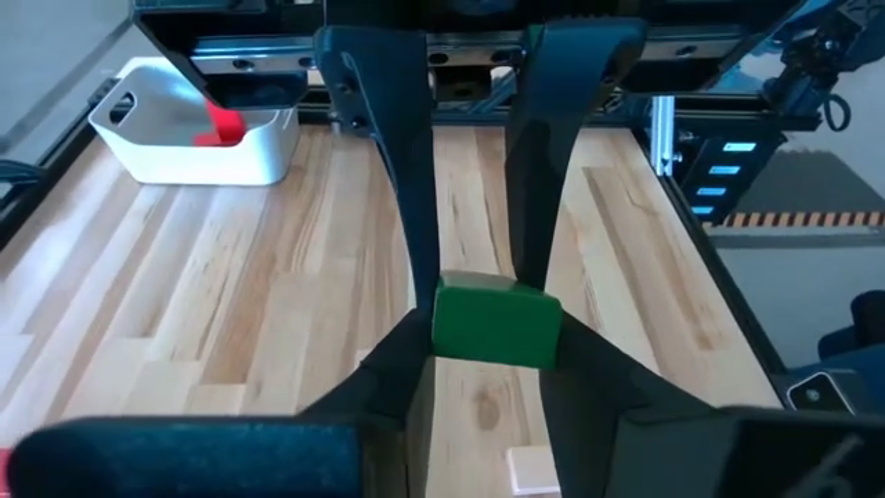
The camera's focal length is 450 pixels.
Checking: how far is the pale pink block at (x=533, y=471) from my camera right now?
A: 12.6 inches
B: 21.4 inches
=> A
